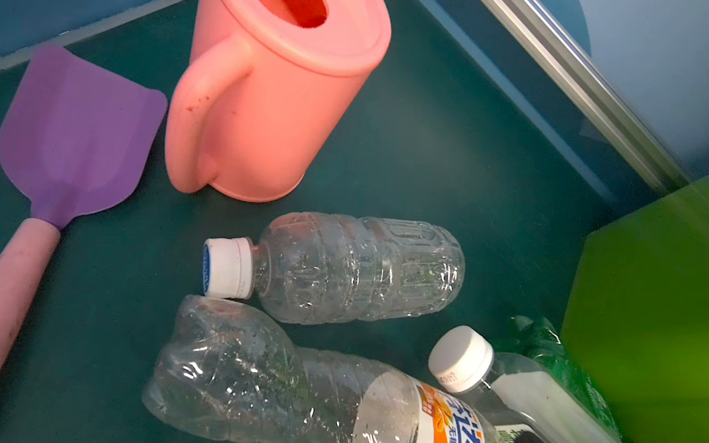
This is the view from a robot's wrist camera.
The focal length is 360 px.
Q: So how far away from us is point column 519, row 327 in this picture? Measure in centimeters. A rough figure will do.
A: 29 cm
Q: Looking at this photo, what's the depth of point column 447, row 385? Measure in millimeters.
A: 228 mm
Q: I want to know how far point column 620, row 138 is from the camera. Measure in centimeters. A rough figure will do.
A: 43 cm
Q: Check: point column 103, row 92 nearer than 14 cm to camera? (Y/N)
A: N
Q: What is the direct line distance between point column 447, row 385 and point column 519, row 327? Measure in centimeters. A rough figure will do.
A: 9 cm
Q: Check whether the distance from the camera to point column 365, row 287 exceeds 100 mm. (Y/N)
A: Y
